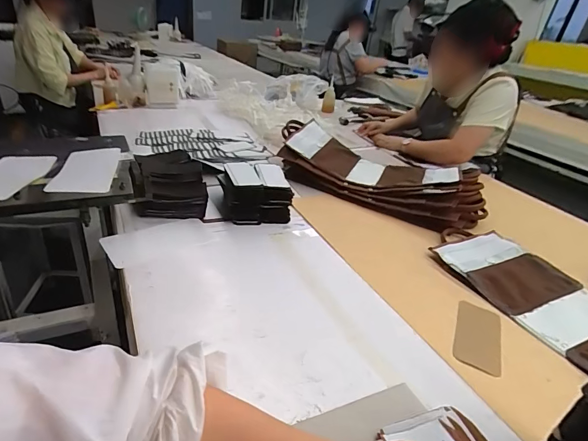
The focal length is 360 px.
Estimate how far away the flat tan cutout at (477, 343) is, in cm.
63.3
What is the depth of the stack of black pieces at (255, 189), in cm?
93.3
